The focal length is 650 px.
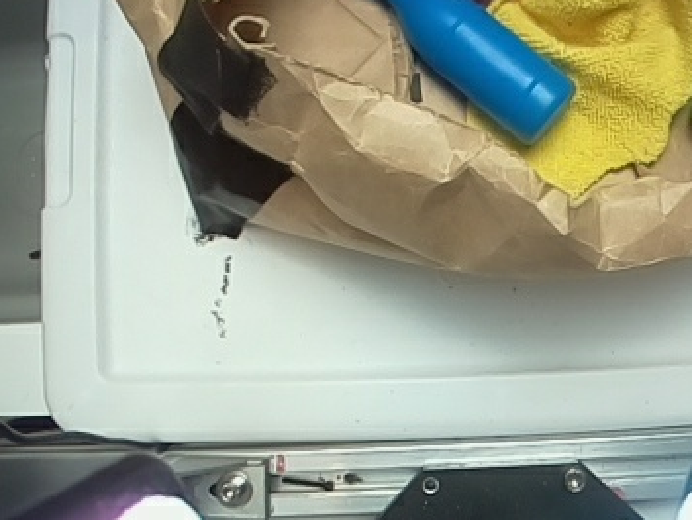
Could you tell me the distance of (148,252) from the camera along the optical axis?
0.315 m

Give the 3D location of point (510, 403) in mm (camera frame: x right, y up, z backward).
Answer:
(74, -65, -286)

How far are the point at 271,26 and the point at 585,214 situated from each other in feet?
0.622

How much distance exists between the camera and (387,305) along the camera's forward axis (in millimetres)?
296

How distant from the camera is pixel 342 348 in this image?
0.978 ft

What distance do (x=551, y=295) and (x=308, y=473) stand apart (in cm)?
14.0

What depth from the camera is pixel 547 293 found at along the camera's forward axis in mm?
286

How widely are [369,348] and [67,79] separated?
20.1 centimetres

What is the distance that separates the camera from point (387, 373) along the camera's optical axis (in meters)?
0.295

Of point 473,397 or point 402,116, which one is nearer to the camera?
point 402,116

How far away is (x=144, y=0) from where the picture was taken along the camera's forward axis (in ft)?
0.715

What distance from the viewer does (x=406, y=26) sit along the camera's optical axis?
0.942ft

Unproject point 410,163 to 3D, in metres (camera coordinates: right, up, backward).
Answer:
(0.019, 0.029, -0.192)

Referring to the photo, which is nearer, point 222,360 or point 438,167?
point 438,167

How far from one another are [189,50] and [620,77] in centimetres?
17.6

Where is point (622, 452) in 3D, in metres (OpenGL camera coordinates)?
(0.125, -0.088, -0.280)

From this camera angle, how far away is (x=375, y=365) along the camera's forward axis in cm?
29.6

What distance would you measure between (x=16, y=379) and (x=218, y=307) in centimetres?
12.2

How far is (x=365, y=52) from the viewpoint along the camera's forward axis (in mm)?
303

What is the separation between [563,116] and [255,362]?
0.582 feet

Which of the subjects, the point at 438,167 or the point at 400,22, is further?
the point at 400,22
